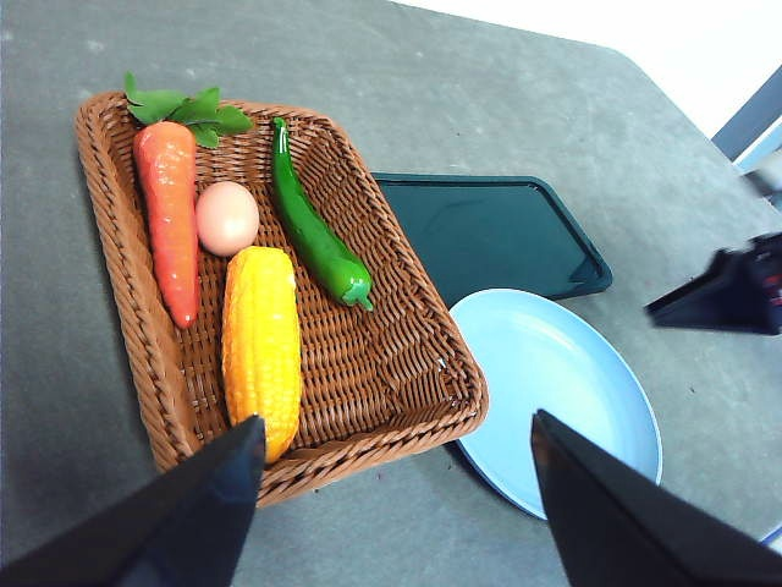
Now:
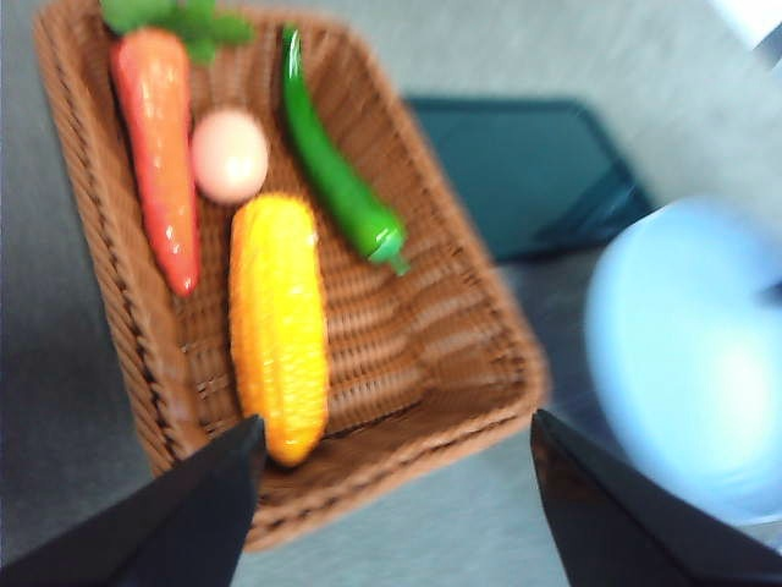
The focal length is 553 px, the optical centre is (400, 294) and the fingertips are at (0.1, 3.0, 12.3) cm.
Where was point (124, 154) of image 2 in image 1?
[140, 216]
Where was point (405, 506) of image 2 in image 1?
[371, 513]
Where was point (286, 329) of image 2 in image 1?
[267, 346]
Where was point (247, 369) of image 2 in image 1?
[234, 380]
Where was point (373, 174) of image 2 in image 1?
[348, 232]
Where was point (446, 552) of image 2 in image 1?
[407, 555]
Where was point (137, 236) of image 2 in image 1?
[149, 277]
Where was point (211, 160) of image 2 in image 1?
[212, 221]
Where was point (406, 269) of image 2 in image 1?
[374, 306]
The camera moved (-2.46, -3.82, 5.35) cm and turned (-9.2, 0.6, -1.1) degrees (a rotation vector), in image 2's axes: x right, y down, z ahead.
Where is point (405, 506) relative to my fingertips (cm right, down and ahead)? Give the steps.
Same point in image 1: (371, 513)
Lens distortion: small
With the camera's turn undone = (371, 513) rotated by (9.2, -0.6, 1.1) degrees = (364, 415)
Parallax in y = 415 - 506 = -91 px
Pixels from centre = 415 - 294 = 121 px
Depth = (focal length * move down - pixels from centre * move ahead) / parallax = (553 * (-3.82) - 121 * 5.35) / (-91) = (-2112.46 - 647.35) / (-91) = -2759.81 / (-91) = 30.3 cm
Right of the camera = (x - centre x) * depth / focal length = (405 - 400) * 30.3 / 553 = 0.3 cm
Down from the camera = (y - centre y) * depth / focal length = (506 - 294) * 30.3 / 553 = 11.6 cm
Offset = (right, down, depth) - fingertips = (0.3, 11.6, 30.3) - (0.1, 3.0, 12.3) = (0.2, 8.6, 18.0) cm
If I closed now, would that point be between the fingertips? no
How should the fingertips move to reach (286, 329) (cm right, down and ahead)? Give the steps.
Same point in image 1: (267, 346)
Lens distortion: small
With the camera's turn undone = (267, 346) rotated by (9.2, -0.6, 1.1) degrees = (261, 254)
Parallax in y = 254 - 329 = -75 px
Pixels from centre = 254 - 294 = -40 px
Depth = (focal length * move down - pixels from centre * move ahead) / parallax = (553 * (-3.82) - (-40) * 5.35) / (-75) = (-2112.46 - (-214)) / (-75) = -1898.46 / (-75) = 25.3 cm
Right of the camera = (x - centre x) * depth / focal length = (286 - 400) * 25.3 / 553 = -5.2 cm
Down from the camera = (y - centre y) * depth / focal length = (329 - 294) * 25.3 / 553 = 1.6 cm
Offset = (right, down, depth) - fingertips = (-5.2, 1.6, 25.3) - (0.1, 3.0, 12.3) = (-5.3, -1.4, 13.0) cm
If I closed now, would that point be between the fingertips? no
